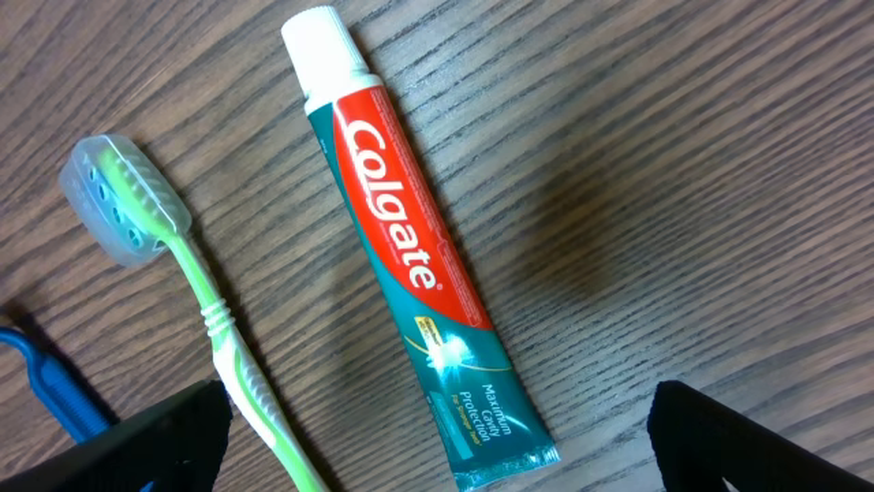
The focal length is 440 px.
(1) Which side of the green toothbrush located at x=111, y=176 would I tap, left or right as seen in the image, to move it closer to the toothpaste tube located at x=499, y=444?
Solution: left
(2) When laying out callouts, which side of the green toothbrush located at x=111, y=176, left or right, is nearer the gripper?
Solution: right
